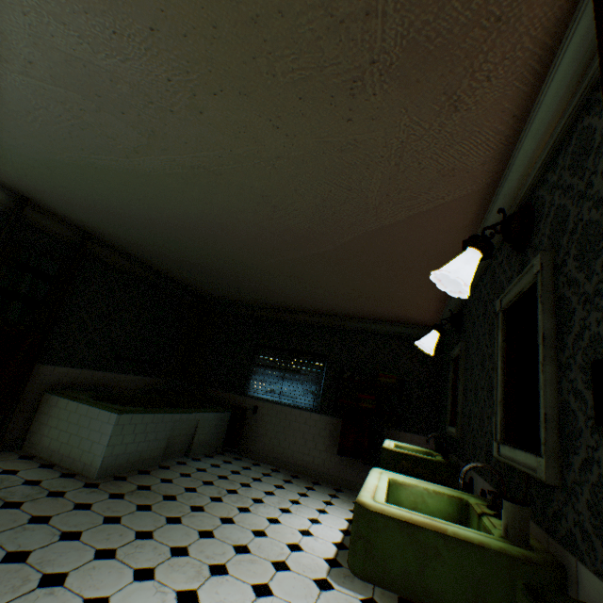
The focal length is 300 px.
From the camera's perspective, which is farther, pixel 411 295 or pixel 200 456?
pixel 200 456

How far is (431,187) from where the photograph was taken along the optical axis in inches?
90.7

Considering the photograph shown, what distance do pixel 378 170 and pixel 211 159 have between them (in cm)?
135

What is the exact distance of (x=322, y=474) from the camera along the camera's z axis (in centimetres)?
572

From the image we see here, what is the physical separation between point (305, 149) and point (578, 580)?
2.53 meters

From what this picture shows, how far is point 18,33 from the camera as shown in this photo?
5.78 ft

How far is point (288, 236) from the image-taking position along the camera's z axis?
11.4ft

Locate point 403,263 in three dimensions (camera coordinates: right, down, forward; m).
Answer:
(1.21, -0.45, 3.58)

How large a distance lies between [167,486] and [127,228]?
11.6ft

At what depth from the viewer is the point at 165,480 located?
4.17 m

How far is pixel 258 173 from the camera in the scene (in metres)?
2.54

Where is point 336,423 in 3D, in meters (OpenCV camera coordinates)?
(0.70, 2.41, 5.95)

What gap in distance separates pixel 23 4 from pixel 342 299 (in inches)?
181

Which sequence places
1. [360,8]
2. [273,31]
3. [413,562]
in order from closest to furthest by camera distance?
1. [413,562]
2. [360,8]
3. [273,31]

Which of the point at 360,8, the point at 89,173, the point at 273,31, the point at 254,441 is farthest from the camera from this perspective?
the point at 254,441

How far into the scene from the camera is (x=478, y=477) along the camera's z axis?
7.75 feet

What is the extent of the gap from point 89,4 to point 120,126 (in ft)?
2.86

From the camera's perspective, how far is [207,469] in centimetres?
500

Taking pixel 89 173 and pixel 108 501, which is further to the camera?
pixel 108 501

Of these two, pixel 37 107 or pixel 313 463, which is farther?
pixel 313 463

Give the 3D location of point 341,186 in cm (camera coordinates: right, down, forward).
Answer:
(33, -95, 248)

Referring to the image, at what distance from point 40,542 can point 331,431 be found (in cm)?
446

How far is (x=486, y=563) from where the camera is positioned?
44.5 inches
